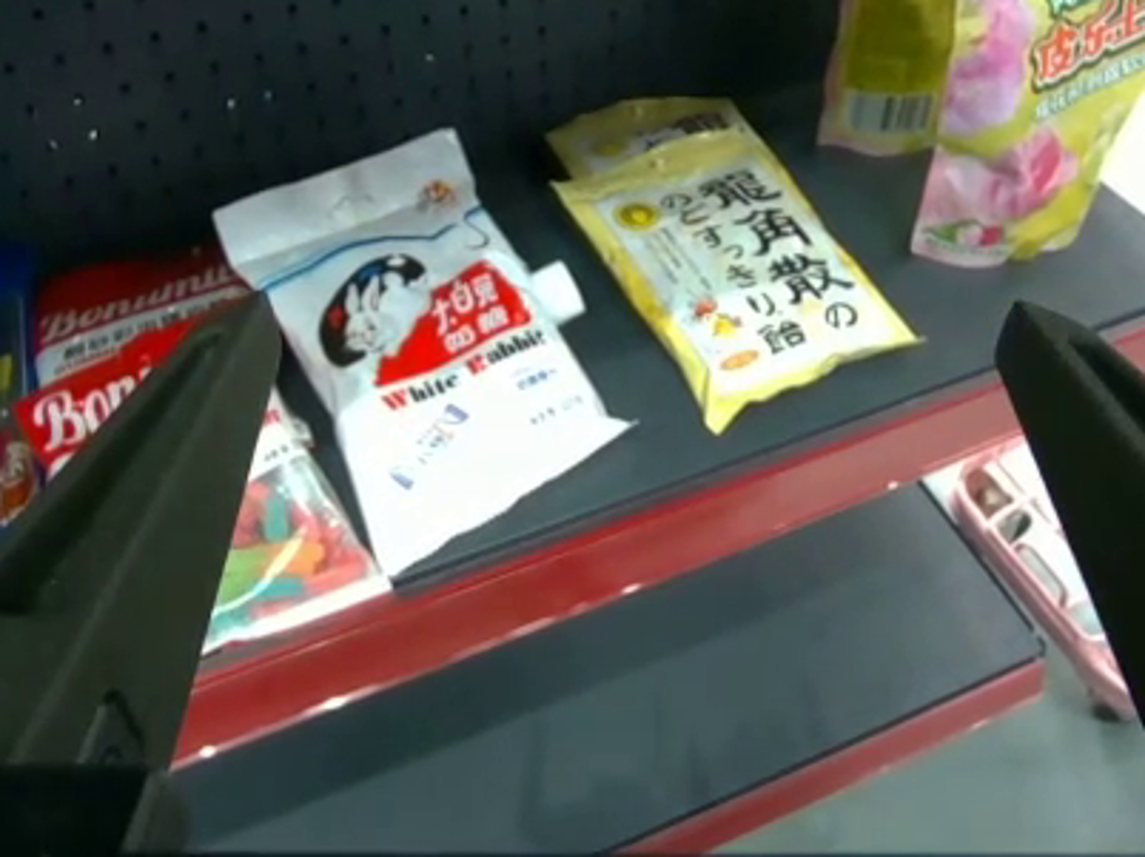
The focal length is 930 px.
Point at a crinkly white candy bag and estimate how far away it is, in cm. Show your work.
Pixel: (408, 297)
Endpoints: (318, 387), (551, 273)
Span in the image = √((551 − 318)² + (387 − 273)²) = 259 px
Real span ≈ 13.7 cm
Distance from the camera = focal length × real span / span in the image = 930 × 13.7 / 259 = 49.2 cm
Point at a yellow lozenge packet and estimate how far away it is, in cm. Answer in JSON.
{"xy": [756, 297], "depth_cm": 49.6}
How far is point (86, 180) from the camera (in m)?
0.518
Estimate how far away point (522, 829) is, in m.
0.711
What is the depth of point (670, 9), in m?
0.597
